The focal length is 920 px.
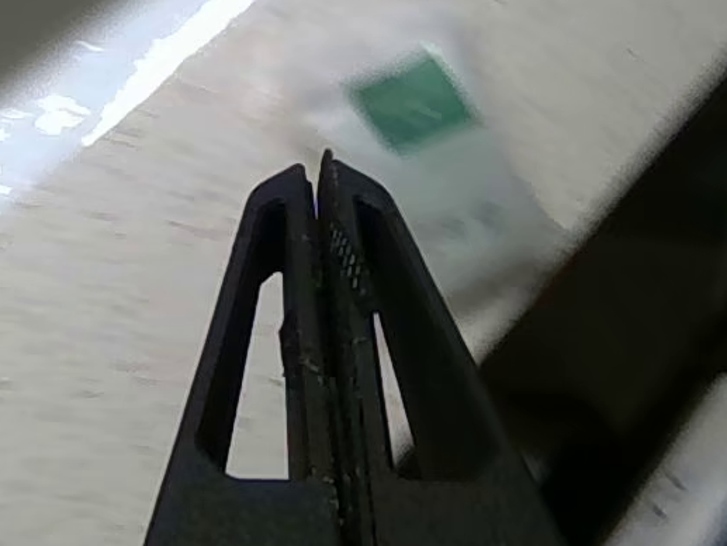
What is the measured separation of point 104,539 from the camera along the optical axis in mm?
235

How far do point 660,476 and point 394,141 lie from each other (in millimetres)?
257

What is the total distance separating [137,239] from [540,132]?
0.14 metres

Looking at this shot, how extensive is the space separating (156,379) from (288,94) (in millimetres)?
93

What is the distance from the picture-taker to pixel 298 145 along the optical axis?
0.28m

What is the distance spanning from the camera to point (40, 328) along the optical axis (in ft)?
0.79

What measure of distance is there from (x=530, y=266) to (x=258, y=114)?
0.10 metres

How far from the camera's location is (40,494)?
0.761 ft

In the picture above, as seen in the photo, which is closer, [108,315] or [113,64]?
[108,315]

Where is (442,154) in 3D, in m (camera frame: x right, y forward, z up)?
(0.022, 0.272, 0.035)

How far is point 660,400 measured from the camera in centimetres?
49.3

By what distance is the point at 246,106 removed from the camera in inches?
10.96

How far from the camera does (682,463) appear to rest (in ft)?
1.46

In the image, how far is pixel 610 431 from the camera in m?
0.49

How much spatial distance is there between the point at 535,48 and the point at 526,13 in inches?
0.53

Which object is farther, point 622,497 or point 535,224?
point 622,497

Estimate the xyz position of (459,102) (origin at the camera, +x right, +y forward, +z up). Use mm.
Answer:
(27, 274, 50)

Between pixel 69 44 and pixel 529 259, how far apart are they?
0.24m

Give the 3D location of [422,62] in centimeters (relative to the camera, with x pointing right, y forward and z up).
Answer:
(1.7, 27.8, 6.3)

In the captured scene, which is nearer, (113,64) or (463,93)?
(463,93)

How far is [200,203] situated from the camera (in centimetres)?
26.6
